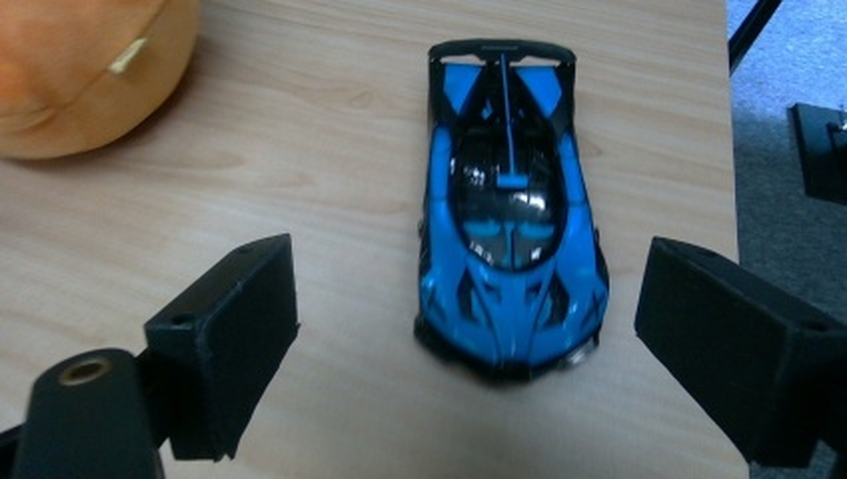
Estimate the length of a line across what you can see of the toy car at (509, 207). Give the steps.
True size ≈ 6.2 cm
Opposite edges: (423, 203), (591, 212)
Apparent size = sqrt((591 - 423)^2 + (212 - 203)^2) = 168 px
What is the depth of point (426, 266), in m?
0.153
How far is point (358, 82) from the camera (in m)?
0.238
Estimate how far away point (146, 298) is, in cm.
17.0
